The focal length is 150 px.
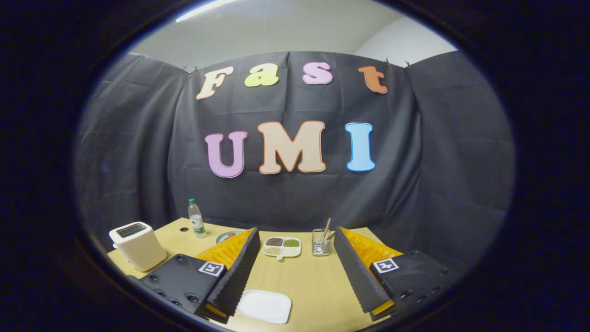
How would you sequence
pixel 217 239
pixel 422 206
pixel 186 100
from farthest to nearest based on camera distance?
1. pixel 186 100
2. pixel 422 206
3. pixel 217 239

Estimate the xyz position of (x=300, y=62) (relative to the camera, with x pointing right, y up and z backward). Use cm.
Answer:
(0.8, 76.9, -68.3)

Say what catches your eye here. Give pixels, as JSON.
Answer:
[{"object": "table", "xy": [314, 286]}, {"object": "partly hidden dish", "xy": [227, 235]}, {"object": "white plate", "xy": [265, 305]}, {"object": "toaster", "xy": [136, 246]}]

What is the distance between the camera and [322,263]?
45.2 cm

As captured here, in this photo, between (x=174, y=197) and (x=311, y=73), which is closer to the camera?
(x=311, y=73)

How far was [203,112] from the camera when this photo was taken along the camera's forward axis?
75.5cm

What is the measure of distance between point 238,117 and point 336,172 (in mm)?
631

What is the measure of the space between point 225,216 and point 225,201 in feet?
0.39

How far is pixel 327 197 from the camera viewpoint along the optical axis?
2.486 ft

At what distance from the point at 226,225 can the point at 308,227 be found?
0.52 metres

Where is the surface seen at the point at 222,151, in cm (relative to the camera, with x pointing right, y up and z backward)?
(-43.1, 13.7, -77.3)

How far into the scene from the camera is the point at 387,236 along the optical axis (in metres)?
0.75

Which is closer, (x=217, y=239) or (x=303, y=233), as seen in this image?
(x=217, y=239)

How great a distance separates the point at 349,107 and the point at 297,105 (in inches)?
10.60

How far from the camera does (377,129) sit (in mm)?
691

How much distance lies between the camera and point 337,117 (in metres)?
0.70

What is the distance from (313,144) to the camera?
28.55 inches

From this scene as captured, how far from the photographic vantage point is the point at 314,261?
0.47 meters
